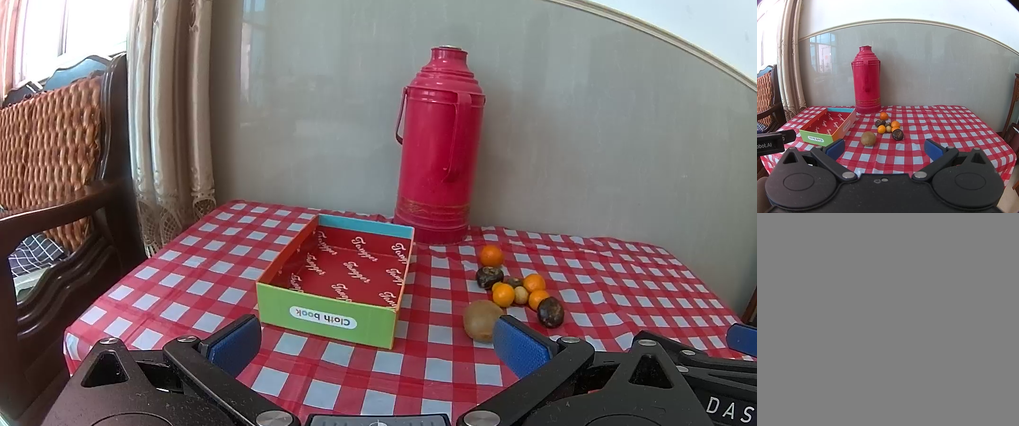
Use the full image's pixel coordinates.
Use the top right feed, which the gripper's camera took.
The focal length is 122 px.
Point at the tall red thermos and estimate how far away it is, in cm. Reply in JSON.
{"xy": [868, 80], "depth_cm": 58.3}
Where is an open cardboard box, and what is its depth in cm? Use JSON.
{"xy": [830, 123], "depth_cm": 55.6}
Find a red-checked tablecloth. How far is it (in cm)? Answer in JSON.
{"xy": [945, 124], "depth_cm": 51.8}
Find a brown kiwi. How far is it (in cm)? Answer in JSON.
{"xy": [868, 138], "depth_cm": 39.5}
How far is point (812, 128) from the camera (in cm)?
46.9
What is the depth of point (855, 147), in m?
0.40
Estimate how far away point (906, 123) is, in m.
0.55
